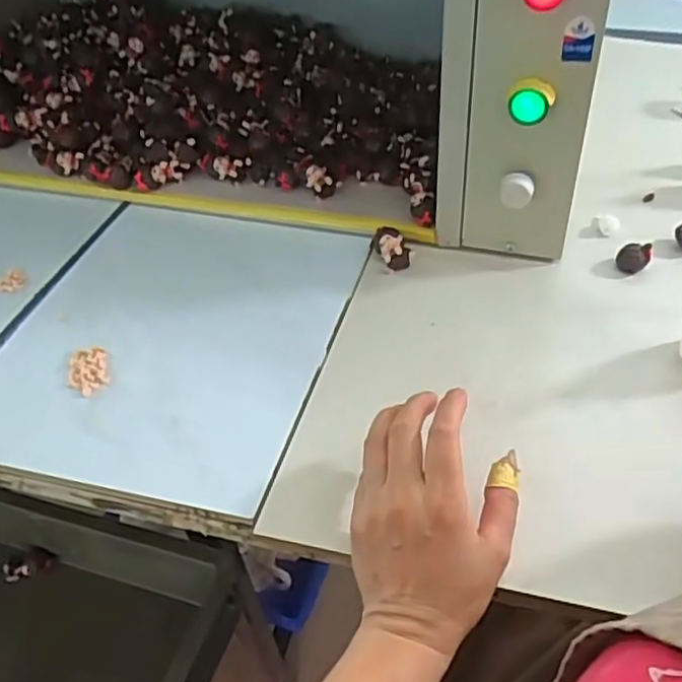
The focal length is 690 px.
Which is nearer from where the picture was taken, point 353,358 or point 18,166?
point 353,358

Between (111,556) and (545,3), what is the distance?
650 mm

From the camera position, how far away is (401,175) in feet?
2.097

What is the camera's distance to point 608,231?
23.68 inches

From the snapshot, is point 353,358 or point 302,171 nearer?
point 353,358

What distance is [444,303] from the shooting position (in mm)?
557

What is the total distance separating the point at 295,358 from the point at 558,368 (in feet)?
0.650

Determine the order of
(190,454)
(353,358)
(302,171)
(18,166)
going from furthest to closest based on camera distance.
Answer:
1. (18,166)
2. (302,171)
3. (353,358)
4. (190,454)

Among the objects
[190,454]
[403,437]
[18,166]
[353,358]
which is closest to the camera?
[403,437]

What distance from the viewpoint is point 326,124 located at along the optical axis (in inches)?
26.07

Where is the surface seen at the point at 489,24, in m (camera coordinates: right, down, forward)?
(0.096, -0.204, 0.437)

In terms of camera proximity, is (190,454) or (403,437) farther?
(190,454)

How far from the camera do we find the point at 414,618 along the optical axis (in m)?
0.360

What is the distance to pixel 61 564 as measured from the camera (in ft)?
2.437

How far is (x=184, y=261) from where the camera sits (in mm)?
611

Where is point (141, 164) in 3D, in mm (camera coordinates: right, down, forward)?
(-187, -166, 662)

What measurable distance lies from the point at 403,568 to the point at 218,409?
197mm

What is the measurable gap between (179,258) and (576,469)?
376 millimetres

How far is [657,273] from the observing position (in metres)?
0.561

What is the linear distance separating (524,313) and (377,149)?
8.66 inches

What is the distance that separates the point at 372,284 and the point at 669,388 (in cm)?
24.4

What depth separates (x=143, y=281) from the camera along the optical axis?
0.594 meters

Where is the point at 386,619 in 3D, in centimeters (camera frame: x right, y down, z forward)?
(2.4, 14.7, 36.7)
